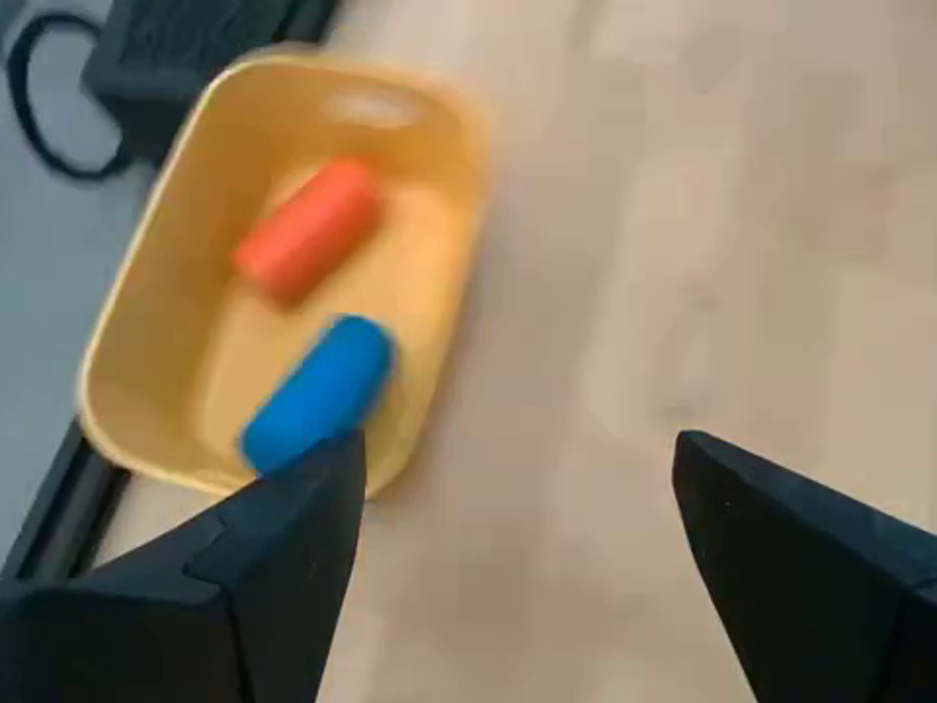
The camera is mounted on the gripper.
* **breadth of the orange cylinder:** 2.9 centimeters.
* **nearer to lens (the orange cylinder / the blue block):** The blue block.
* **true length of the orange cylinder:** 6.0 centimeters.
